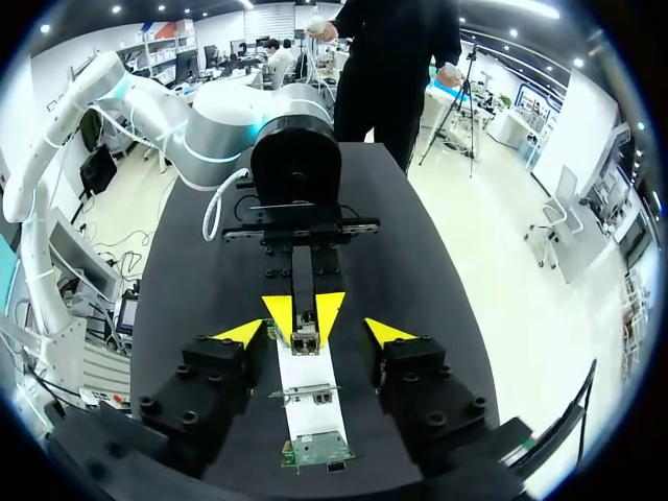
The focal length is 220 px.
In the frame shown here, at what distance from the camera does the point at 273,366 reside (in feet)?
0.971

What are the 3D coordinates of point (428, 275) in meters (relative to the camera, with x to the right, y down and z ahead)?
(0.207, 0.060, 0.394)

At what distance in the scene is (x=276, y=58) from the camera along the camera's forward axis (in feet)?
6.185

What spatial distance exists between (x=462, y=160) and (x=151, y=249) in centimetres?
298.8

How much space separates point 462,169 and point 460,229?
3.441ft

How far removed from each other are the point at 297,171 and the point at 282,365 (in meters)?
0.282

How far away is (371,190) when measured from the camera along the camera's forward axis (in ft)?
1.732

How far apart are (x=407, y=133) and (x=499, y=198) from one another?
1817 millimetres

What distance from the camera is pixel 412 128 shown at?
34.20 inches

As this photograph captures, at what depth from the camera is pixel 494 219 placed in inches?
63.74

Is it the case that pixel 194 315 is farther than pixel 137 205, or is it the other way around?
pixel 137 205

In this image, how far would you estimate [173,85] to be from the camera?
1.547m

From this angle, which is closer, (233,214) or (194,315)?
(194,315)

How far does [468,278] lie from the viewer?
126.8 cm

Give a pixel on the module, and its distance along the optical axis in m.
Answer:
(304, 336), 0.128 m

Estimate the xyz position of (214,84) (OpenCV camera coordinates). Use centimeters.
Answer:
(-15.4, -22.9, 22.5)

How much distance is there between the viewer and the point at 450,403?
0.167 ft

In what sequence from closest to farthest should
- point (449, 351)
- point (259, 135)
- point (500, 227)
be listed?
point (259, 135)
point (449, 351)
point (500, 227)
